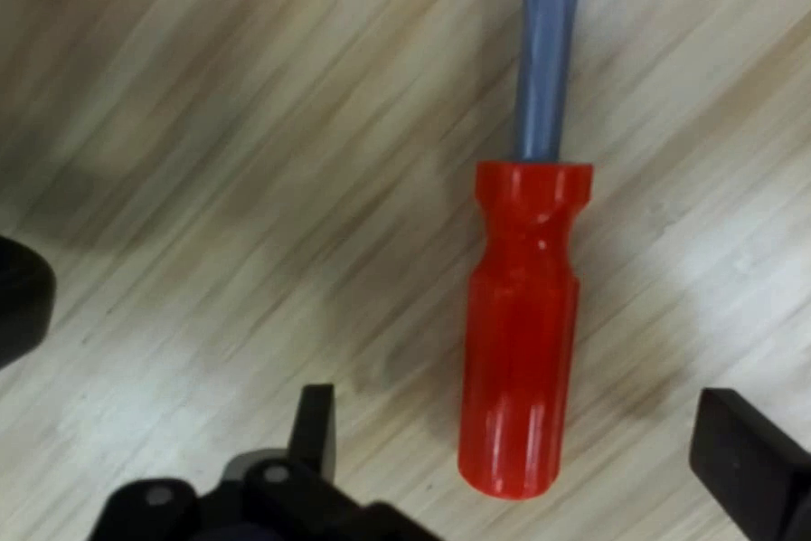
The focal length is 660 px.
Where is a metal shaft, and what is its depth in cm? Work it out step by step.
Location: (533, 132)
Endpoints: (518, 78), (566, 82)
Size in pixels = sqrt((566 - 518)^2 + (82 - 78)^2) = 48 px
Physical size ≈ 1.0 cm
Distance = focal length * physical size / size in pixels = 660 * 1.0 / 48 = 13.8 cm
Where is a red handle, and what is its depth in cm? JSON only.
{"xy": [533, 195], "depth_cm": 13.9}
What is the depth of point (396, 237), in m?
0.162
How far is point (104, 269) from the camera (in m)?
0.167
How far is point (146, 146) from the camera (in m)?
0.157
